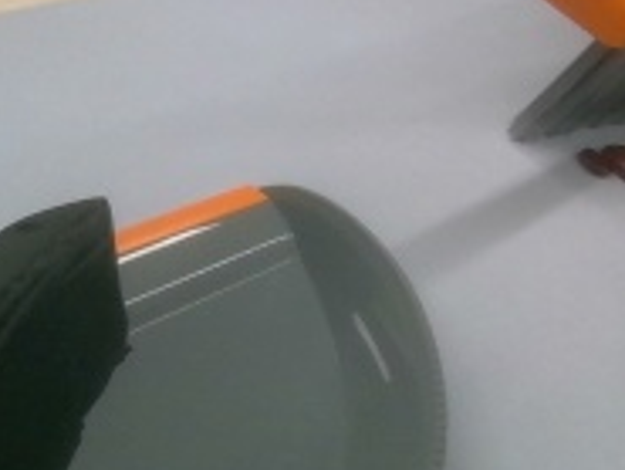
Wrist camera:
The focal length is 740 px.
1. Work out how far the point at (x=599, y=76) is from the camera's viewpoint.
0.282 m, roughly.
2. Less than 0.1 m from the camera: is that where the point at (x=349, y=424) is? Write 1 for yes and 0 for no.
0
